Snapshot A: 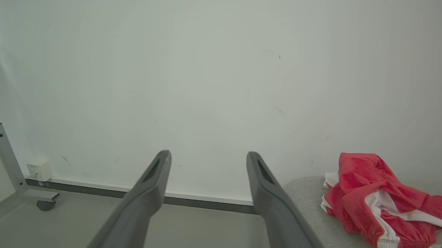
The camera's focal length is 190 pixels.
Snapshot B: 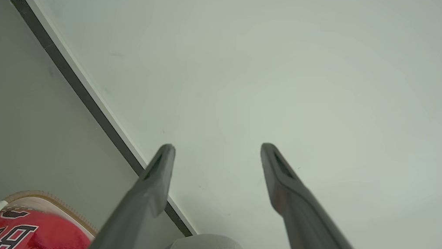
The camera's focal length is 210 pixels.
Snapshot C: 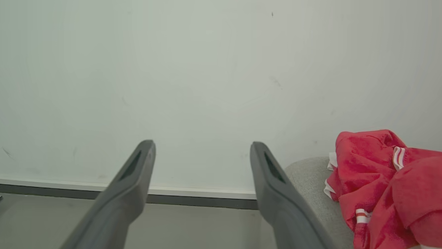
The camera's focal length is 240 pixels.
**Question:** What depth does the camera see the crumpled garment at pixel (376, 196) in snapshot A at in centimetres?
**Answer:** approximately 24.7 centimeters

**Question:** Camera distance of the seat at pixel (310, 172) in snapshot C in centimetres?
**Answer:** approximately 42.7 centimeters

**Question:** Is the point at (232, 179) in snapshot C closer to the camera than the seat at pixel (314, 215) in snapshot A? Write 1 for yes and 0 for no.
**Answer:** 0

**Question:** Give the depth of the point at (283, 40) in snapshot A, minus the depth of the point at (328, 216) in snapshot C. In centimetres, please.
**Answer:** 23.8 centimeters

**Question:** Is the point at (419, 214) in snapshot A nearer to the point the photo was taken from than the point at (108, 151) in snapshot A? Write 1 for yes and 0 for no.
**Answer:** 1

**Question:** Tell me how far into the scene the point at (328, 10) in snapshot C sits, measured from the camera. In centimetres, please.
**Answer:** approximately 57.4 centimeters

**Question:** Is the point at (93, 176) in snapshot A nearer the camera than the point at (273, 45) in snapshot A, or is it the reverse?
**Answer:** the point at (273, 45) in snapshot A

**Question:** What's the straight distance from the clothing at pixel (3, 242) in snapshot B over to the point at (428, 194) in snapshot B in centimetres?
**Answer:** approximately 129.7 centimeters

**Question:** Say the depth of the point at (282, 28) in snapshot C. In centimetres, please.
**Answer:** approximately 59.4 centimeters

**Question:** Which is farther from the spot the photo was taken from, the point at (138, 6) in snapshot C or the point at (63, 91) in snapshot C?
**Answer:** the point at (63, 91) in snapshot C

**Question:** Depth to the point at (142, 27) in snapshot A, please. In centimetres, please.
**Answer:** approximately 60.5 centimeters

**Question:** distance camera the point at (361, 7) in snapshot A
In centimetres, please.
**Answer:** approximately 52.3 centimeters

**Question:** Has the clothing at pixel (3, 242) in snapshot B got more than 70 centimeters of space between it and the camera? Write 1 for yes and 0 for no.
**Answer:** 0

